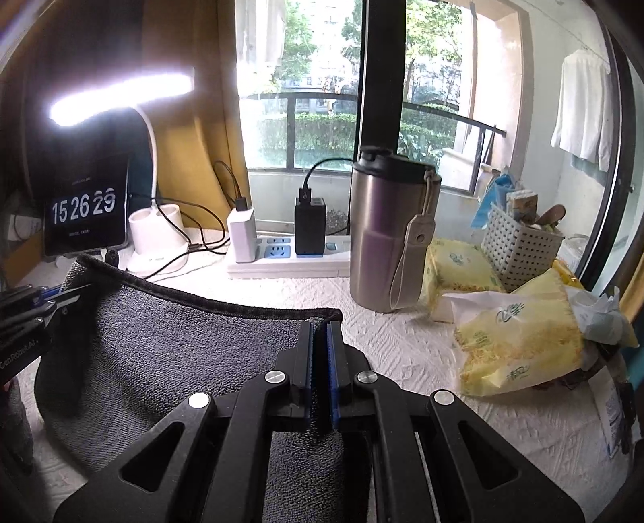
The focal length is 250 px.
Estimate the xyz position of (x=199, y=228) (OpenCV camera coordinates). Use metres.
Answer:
(-0.204, -0.059, 0.389)

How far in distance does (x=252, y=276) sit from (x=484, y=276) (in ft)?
0.943

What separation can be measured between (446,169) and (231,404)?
8.180 ft

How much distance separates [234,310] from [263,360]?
4.5 cm

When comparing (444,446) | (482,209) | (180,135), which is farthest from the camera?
(482,209)

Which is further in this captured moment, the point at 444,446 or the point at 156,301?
the point at 156,301

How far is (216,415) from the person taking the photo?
0.061m

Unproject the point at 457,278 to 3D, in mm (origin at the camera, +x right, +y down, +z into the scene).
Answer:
(152, 17, 242)

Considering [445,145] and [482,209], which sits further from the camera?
[445,145]

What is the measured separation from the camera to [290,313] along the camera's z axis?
0.151 meters

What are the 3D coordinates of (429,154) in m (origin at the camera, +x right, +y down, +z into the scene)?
(1.014, -0.998, 1.958)

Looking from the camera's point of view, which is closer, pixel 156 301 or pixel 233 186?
pixel 156 301

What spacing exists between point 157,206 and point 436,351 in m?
0.434

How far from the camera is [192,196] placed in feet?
1.094

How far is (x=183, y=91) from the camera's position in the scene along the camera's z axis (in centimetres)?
17.1

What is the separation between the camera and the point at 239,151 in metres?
0.317

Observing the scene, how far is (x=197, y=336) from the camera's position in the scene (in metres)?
0.136

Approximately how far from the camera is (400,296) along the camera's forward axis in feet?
0.776

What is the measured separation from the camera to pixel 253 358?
12.5 centimetres

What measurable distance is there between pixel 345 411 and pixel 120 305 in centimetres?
18.0

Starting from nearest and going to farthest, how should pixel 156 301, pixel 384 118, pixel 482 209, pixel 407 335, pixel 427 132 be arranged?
1. pixel 156 301
2. pixel 407 335
3. pixel 482 209
4. pixel 384 118
5. pixel 427 132

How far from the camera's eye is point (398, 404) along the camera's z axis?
6.3cm

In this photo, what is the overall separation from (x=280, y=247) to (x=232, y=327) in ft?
0.674
